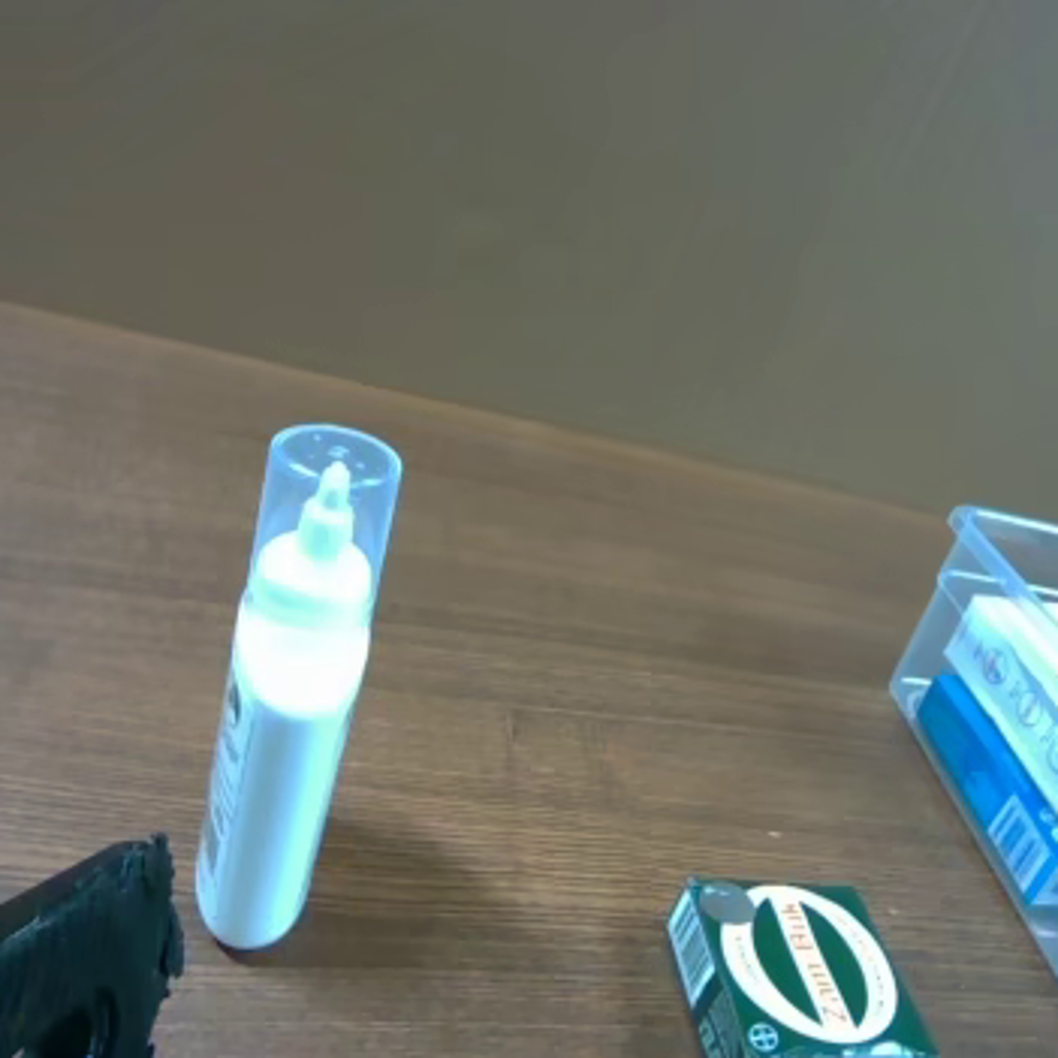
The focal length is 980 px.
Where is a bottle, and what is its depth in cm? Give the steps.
Pixel: (299, 652)
Edge pixels: (229, 676), (354, 700)
Apparent span = √((354 - 229)² + (700 - 676)²) = 127 px
Physical span ≈ 2.8 cm
Distance from the camera = focal length × physical span / apparent span = 980 × 2.8 / 127 = 21.6 cm
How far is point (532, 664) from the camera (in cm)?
41.2
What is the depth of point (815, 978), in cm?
28.4
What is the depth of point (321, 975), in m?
0.264
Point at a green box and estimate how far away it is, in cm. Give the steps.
Pixel: (794, 993)
Edge pixels: (679, 981), (896, 981)
Apparent span = 896 - 679 = 217 px
Physical span ≈ 6.5 cm
Distance from the camera = focal length × physical span / apparent span = 980 × 6.5 / 217 = 29.4 cm
